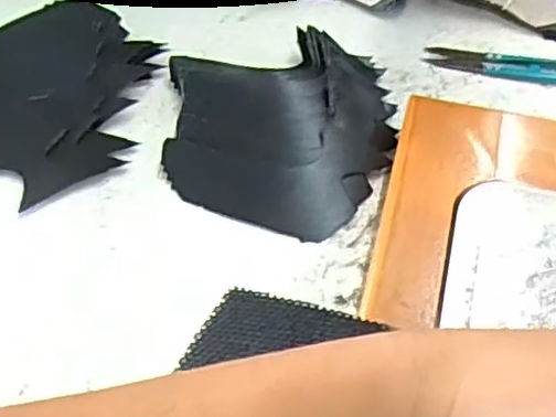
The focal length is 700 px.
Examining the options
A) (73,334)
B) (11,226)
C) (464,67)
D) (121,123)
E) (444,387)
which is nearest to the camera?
(444,387)

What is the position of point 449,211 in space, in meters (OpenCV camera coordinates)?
(0.078, 0.001, 0.314)

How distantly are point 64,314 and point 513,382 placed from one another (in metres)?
0.206

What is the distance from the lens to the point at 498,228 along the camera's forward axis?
300 millimetres

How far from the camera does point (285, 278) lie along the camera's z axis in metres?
0.315

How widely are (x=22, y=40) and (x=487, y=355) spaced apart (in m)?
0.329

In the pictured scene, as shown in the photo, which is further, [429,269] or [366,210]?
[366,210]

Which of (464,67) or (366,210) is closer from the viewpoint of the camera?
(366,210)

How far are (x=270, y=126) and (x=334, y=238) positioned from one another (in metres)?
0.074

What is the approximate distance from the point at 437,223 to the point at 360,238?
0.038m

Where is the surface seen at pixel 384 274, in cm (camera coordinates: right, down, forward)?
(4.6, 2.8, 30.0)

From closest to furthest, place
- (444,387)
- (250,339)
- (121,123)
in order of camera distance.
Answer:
(444,387) < (250,339) < (121,123)

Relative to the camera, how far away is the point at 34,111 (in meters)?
0.368

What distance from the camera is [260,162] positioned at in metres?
0.353

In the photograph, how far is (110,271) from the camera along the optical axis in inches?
12.38

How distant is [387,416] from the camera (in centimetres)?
15.6

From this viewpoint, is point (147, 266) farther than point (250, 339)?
Yes

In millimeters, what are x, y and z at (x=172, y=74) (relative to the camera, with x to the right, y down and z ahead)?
(-58, -74, 391)

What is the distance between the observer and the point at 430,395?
0.156 metres

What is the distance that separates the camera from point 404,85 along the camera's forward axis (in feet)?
1.335

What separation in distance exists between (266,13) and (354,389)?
0.343m

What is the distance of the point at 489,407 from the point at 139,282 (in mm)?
193

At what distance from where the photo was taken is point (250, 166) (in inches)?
13.86
